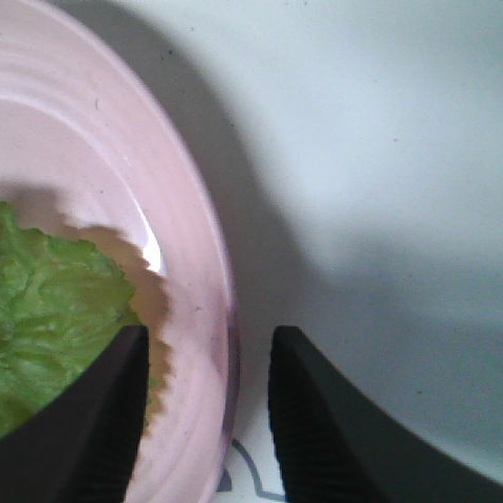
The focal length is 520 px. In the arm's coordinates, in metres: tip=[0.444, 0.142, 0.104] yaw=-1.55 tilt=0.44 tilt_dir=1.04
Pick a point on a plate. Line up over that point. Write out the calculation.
Plate: pixel (5, 104)
Spot straight below the gripper: (230, 343)
Offset right in the image ≈ -0.086 m
Offset up in the image ≈ 0.064 m
Image right, in the arm's axes = (cos(yaw), sin(yaw)) = (cos(-1.55), sin(-1.55)) = (0.021, -1.000)
Image up, in the arm's axes = (-sin(yaw), cos(yaw)) = (1.000, 0.021)
Move = offset right * image right + offset up * image up = -0.086 * (0.021, -1.000) + 0.064 * (1.000, 0.021) = (0.062, 0.087) m
Goal = tip + move = (0.444, 0.142) + (0.062, 0.087) = (0.506, 0.229) m
Distance to move = sqrt(0.062^2 + 0.087^2) = 0.107 m
Lined up to begin with (within 0.02 m)? 0.107 >= 0.02, so no
